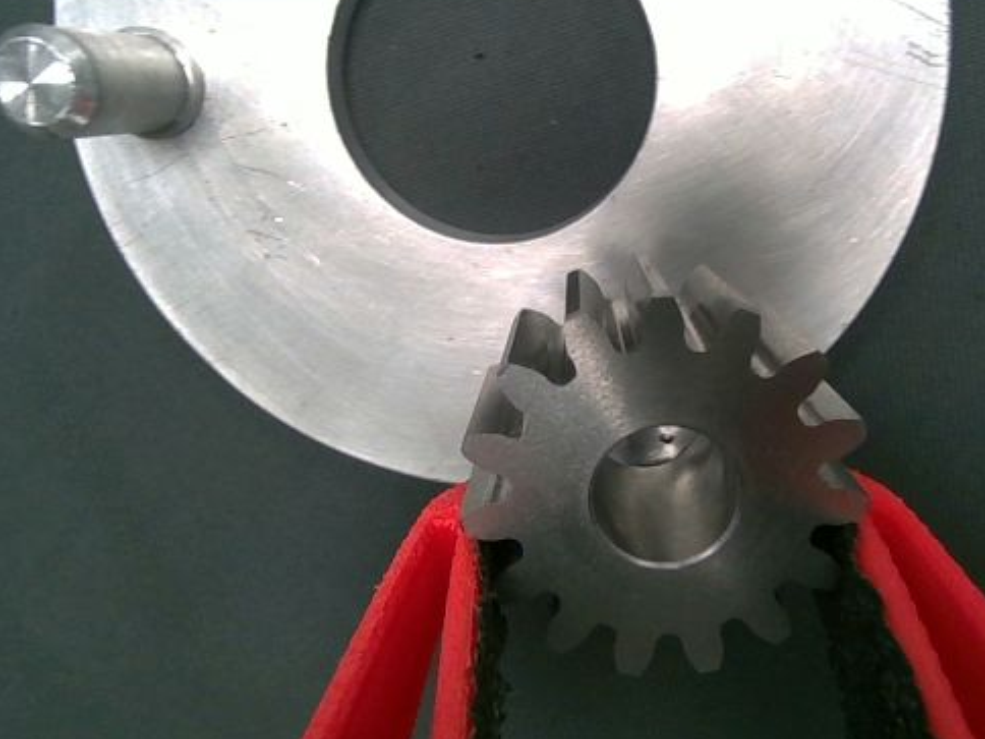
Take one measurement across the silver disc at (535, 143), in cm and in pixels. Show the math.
Physical size: about 13.4 cm
Edges: (78, 143), (933, 143)
Size in pixels = 933 - 78 = 855 px
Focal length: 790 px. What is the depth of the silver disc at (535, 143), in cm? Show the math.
Distance = focal length * physical size / size in pixels = 790 * 13.4 / 855 = 12.4 cm
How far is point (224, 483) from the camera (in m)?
0.14
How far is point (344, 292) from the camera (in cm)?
12.9
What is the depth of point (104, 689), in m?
0.16
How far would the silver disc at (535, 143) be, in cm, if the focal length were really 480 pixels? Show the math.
Distance = focal length * physical size / size in pixels = 480 * 13.4 / 855 = 7.5 cm
